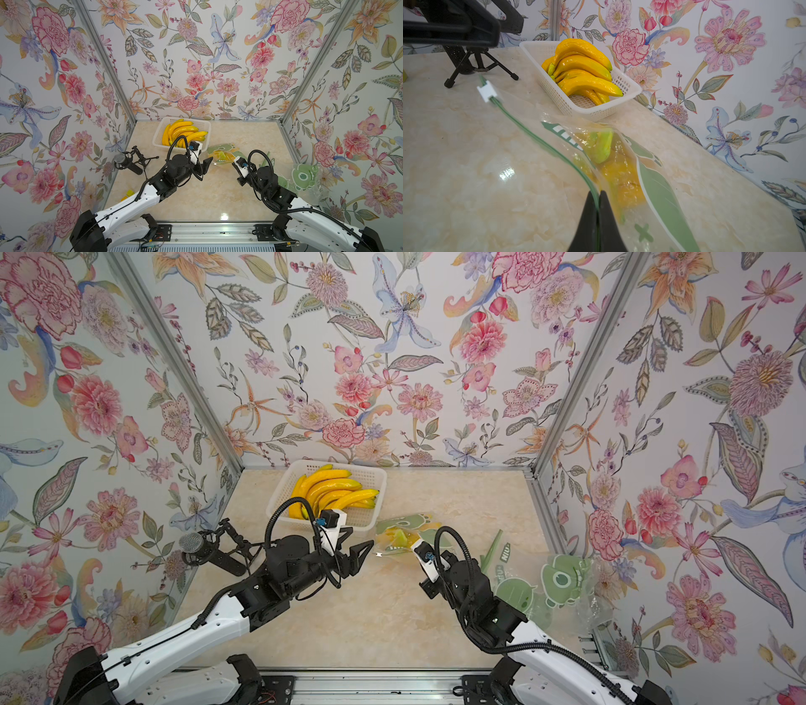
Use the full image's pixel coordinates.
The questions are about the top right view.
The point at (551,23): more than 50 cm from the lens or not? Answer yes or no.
yes
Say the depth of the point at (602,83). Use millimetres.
394 mm
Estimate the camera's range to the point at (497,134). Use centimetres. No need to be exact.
33 cm
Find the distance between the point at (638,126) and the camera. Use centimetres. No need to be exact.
49 cm
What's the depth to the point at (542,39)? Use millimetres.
767 mm
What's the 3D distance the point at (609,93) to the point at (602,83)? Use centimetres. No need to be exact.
3 cm
